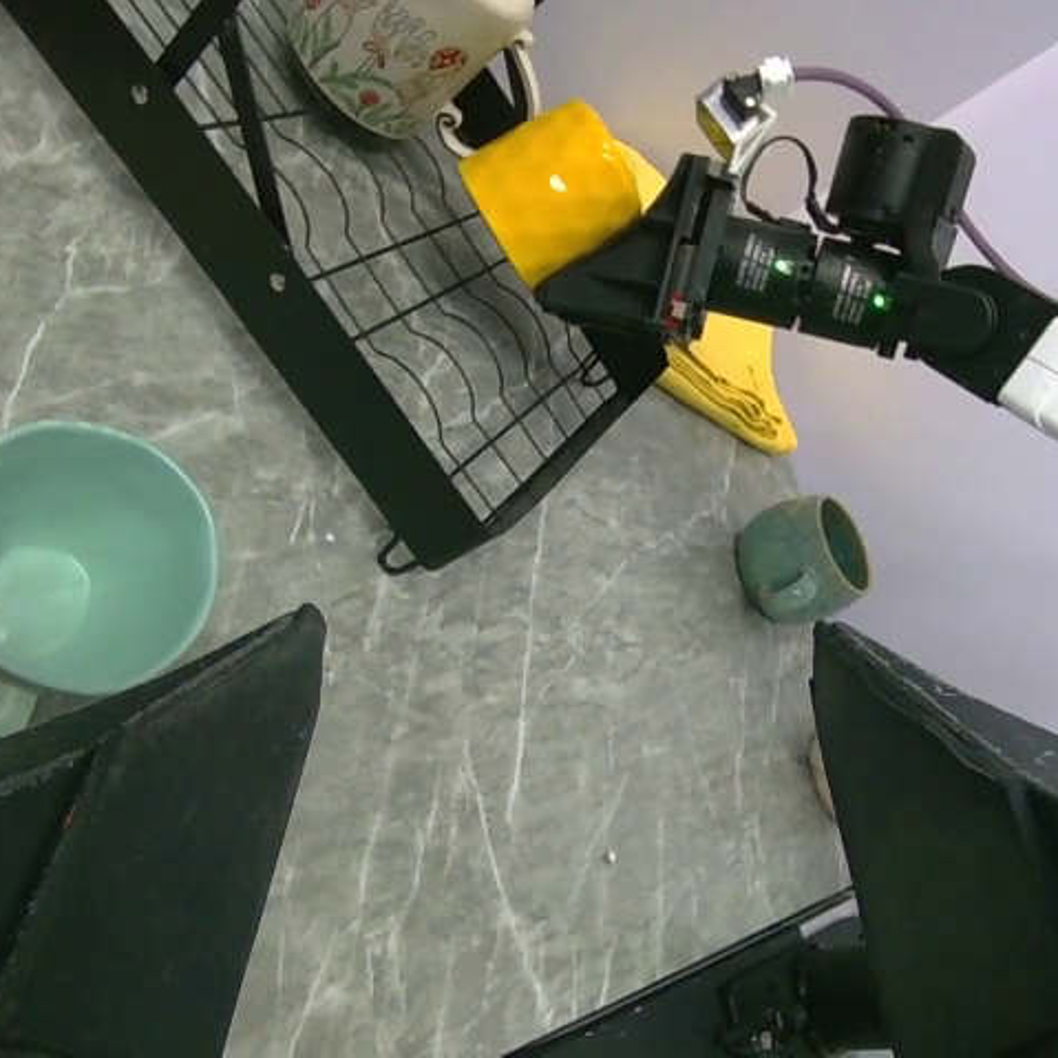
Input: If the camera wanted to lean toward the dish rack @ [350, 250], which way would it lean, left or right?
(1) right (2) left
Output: (2) left
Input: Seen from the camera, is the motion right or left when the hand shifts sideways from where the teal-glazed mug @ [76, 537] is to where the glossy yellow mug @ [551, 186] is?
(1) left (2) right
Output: (2) right
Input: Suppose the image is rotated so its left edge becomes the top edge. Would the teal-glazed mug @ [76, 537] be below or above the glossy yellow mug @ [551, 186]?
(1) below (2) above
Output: (2) above
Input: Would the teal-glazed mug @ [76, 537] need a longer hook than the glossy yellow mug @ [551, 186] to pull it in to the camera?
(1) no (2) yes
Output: (1) no
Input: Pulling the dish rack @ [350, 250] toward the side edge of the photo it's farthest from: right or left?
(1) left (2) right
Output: (2) right
